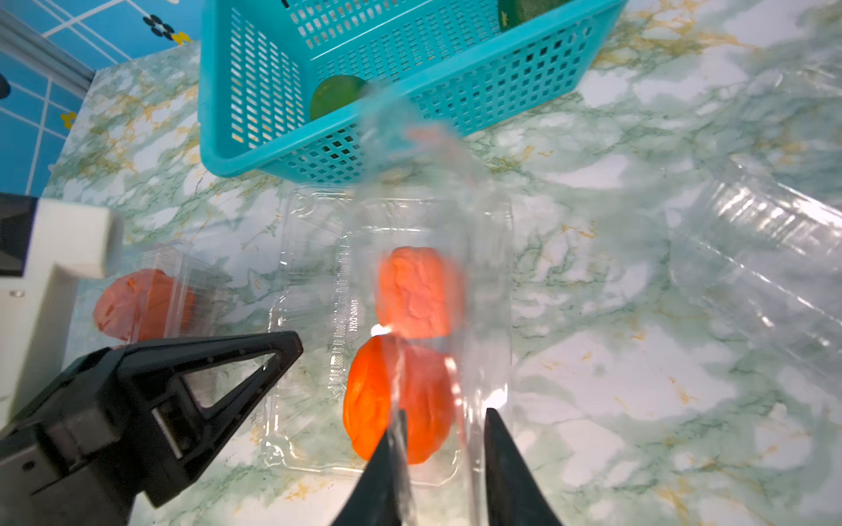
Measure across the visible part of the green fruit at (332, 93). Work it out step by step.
Actual size ~ 5.3 cm
Edge pixels: (310, 104), (362, 79)
Apparent size = sqrt((362 - 310)**2 + (104 - 79)**2) = 58 px
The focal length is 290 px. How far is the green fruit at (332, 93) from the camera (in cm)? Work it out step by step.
Depth = focal length * actual size / apparent size = 290 * 5.3 / 58 = 26.5 cm
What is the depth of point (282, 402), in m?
0.264
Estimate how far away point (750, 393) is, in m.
0.192
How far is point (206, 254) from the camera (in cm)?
33.9
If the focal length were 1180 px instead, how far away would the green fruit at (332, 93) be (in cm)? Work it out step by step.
Depth = focal length * actual size / apparent size = 1180 * 5.3 / 58 = 107.8 cm
